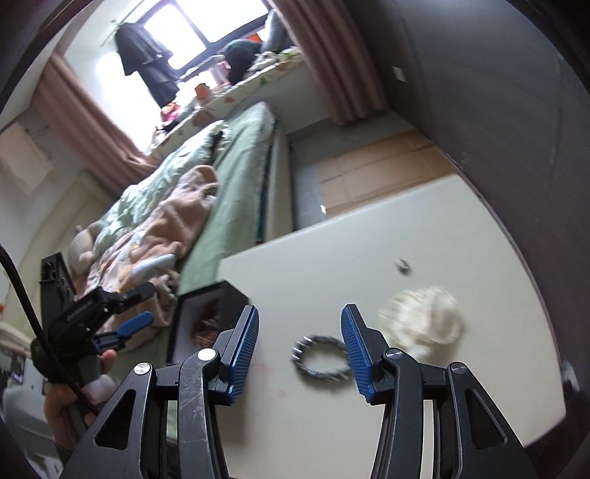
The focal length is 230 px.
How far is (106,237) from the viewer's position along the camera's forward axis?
93.7cm

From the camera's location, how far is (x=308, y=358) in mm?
236

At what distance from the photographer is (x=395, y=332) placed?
0.21m

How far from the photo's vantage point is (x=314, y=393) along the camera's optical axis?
20.8 centimetres

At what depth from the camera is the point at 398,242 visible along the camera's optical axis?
26.6 centimetres

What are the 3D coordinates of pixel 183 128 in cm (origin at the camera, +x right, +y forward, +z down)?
(-92.9, 146.0, -100.8)

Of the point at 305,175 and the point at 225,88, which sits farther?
the point at 225,88

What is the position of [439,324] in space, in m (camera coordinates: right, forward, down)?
(0.139, 0.184, 0.070)

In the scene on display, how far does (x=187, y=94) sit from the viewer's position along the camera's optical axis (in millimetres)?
1790

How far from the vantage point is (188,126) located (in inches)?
57.18

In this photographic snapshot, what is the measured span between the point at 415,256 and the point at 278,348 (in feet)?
0.65

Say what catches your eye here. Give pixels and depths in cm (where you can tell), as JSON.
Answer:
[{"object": "box", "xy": [229, 295], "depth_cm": 27.9}, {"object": "bracelet", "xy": [297, 359]}, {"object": "crumpled white wad", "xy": [424, 321], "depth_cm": 18.9}]

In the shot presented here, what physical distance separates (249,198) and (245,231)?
135 mm

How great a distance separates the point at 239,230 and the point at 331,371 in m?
0.40

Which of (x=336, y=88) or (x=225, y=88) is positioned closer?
(x=336, y=88)

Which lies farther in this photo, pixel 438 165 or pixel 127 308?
pixel 438 165

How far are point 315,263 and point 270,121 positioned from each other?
1.20 meters

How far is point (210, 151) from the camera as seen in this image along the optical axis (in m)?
0.81
